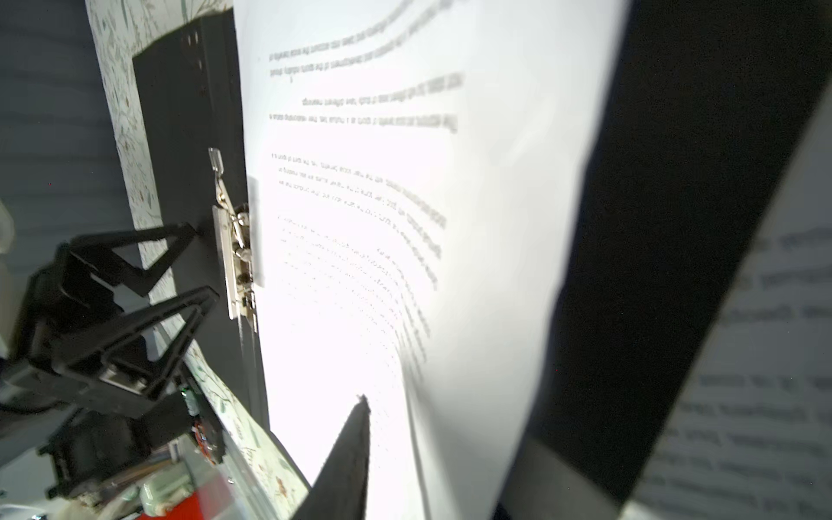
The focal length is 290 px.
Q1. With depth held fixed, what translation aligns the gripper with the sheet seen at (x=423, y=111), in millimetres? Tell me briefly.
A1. That's 8 millimetres to the right and 84 millimetres up.

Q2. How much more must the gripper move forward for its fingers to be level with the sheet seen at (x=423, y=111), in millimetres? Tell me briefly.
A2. 33 millimetres ahead.

